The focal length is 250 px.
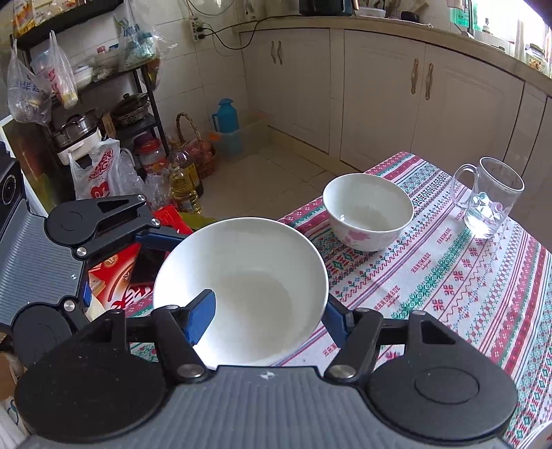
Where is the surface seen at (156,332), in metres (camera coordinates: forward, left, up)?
(0.077, 0.037, -0.032)

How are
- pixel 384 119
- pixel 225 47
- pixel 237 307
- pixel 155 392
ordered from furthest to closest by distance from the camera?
1. pixel 225 47
2. pixel 384 119
3. pixel 237 307
4. pixel 155 392

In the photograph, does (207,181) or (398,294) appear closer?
(398,294)

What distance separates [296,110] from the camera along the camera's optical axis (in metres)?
1.333

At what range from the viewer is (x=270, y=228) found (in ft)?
0.563

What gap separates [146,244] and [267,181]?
123.8 cm

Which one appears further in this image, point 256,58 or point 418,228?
point 256,58

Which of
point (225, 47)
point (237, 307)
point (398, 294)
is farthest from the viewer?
point (225, 47)

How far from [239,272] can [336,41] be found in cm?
114.9

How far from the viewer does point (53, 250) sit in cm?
12.5

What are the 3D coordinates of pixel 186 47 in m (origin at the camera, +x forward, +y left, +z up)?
(1.185, 0.485, 1.141)

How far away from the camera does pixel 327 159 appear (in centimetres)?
133.5

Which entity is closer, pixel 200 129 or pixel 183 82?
pixel 183 82

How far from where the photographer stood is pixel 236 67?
143.7 cm

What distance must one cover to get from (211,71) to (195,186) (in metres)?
0.806

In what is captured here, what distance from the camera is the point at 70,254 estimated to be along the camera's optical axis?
0.430ft

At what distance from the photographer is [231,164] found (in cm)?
152.7

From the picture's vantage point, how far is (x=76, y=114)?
101.7 centimetres

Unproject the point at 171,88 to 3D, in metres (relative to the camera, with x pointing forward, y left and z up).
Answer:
(1.301, 0.583, 0.903)

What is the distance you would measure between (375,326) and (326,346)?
0.513 ft

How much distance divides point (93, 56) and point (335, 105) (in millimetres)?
1294

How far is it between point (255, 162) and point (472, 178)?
3.880 feet

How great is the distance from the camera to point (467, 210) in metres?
0.299
